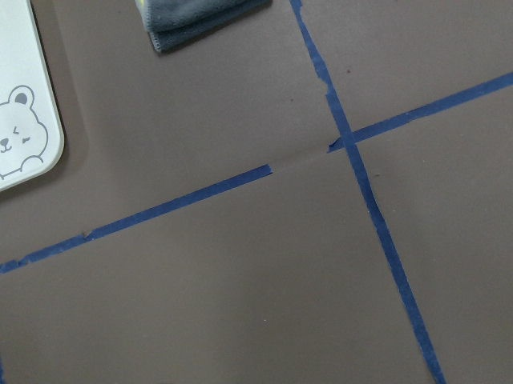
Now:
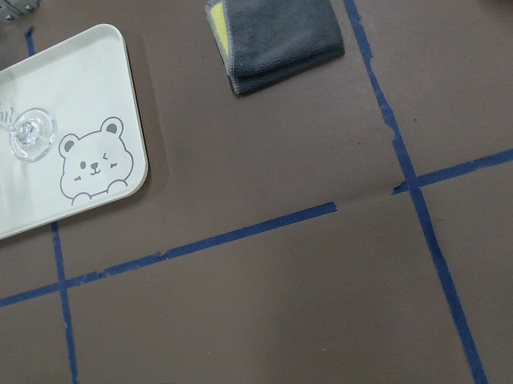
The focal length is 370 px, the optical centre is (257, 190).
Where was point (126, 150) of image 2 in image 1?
[39, 121]
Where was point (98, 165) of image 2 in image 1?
[9, 140]
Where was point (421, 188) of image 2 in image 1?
[357, 143]
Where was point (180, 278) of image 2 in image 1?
[109, 259]
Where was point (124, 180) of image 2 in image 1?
[39, 156]
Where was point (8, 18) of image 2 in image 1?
out of view
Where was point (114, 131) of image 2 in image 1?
[24, 102]
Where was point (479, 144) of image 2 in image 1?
[414, 93]
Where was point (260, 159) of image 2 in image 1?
[187, 123]
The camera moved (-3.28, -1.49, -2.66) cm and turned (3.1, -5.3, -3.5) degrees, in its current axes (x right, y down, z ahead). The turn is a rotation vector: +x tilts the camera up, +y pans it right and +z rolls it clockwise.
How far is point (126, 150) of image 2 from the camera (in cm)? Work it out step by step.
Match in image 1: (39, 121)
Lens distortion: small
Without the rotation = (39, 121) rotated by (-3.1, 5.3, 3.5) degrees = (88, 133)
Shift in x = 88 - 126 = -38 px
Pixels from centre = 88 - 257 = -169 px
Depth = (focal length · move right - pixels from centre · move ahead) / shift = (370 · (-3.28) - (-169) · (-2.66)) / (-38) = (-1213.6 - 449.54) / (-38) = -1663.14 / (-38) = 43.8 cm
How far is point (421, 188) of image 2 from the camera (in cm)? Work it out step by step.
Match in image 1: (357, 143)
Lens distortion: small
Without the rotation = (357, 143) rotated by (-3.1, 5.3, 3.5) degrees = (396, 170)
Shift in x = 396 - 421 = -25 px
Pixels from centre = 396 - 257 = 139 px
Depth = (focal length · move right - pixels from centre · move ahead) / shift = (370 · (-3.28) - 139 · (-2.66)) / (-25) = (-1213.6 - (-369.74)) / (-25) = -843.86 / (-25) = 33.8 cm
